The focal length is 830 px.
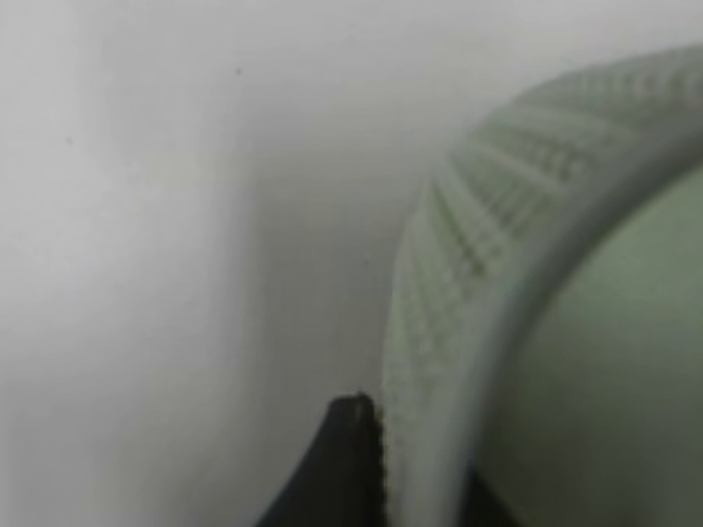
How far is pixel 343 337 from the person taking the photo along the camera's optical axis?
6.93 inches

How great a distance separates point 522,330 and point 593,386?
0.020 meters

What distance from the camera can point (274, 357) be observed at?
17.6cm

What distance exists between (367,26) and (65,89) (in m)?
0.060

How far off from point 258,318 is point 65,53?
0.064 m

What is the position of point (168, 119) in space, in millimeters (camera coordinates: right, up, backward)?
(-36, 28, -164)

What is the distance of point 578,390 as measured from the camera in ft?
0.500

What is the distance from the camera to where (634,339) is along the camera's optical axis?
0.152 meters

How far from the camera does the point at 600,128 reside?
153 millimetres

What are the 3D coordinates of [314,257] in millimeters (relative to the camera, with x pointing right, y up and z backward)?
(-8, 1, -173)

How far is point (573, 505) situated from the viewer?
0.513 feet

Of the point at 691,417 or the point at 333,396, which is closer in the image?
the point at 691,417

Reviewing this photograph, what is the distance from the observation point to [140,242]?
0.168 metres

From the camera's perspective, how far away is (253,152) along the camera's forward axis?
0.549ft

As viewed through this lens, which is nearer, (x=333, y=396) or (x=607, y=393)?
(x=607, y=393)

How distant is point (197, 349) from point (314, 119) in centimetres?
5.3

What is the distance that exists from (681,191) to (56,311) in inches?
4.78

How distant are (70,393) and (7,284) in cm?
2.5

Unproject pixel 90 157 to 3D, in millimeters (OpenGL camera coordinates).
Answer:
(-51, 21, -164)

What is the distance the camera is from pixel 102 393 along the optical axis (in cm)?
17.3
